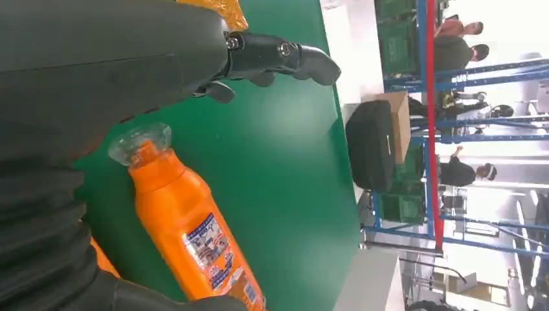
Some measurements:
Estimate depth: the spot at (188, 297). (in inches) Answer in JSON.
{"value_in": 13.0}
